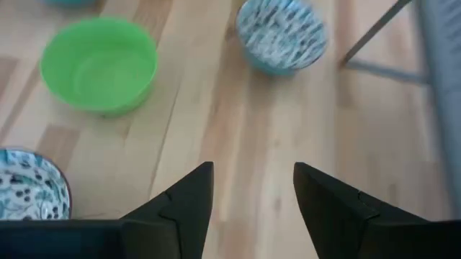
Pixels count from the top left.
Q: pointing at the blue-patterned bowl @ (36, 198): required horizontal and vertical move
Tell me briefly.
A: Approximately 8.0in left and 3.4in down.
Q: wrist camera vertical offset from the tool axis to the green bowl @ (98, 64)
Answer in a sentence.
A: Move 1.3in up.
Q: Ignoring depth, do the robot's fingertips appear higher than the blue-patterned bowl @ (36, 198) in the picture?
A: Yes.
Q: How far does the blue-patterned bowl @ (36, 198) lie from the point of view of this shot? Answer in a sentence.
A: Its depth is about 9.0in.
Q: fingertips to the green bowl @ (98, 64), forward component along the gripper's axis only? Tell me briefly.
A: Around 8.3in forward.
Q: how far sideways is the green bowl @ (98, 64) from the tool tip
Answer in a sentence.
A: My estimate is 7.1in left.
